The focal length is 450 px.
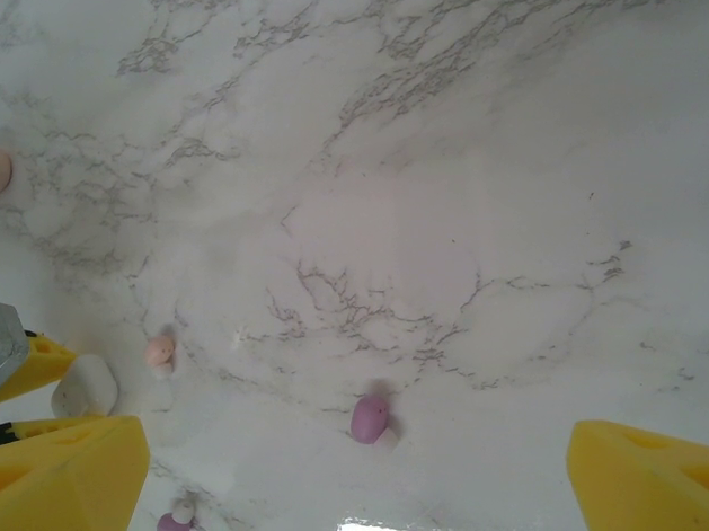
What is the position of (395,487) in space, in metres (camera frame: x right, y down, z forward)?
(0.019, 0.102, 0.202)

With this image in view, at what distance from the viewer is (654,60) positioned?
0.15m

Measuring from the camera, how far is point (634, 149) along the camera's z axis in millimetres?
156

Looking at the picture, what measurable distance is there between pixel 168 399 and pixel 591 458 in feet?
0.86

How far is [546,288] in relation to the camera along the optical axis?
17.0 cm

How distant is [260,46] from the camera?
0.25 meters

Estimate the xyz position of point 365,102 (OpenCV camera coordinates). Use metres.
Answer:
(0.005, -0.078, 0.212)

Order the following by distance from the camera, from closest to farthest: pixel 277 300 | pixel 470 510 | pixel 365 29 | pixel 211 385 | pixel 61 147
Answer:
pixel 470 510
pixel 365 29
pixel 277 300
pixel 211 385
pixel 61 147

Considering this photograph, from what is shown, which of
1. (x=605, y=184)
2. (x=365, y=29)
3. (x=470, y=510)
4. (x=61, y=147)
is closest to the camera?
(x=605, y=184)

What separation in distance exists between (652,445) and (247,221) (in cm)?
21.4

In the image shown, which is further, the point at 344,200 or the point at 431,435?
the point at 344,200

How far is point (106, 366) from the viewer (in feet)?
0.99

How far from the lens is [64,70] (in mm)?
353

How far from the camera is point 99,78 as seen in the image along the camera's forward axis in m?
0.33

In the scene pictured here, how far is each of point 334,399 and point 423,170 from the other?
11.8 cm

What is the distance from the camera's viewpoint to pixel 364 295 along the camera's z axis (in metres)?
0.21

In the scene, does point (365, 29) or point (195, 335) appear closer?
point (365, 29)

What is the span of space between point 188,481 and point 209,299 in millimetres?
115

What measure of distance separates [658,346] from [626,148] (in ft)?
0.23

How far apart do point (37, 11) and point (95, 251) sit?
0.732 feet

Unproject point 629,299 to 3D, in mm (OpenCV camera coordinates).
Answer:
(97, 12, 156)

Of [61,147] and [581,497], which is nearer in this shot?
[581,497]

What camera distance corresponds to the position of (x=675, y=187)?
15.0 centimetres
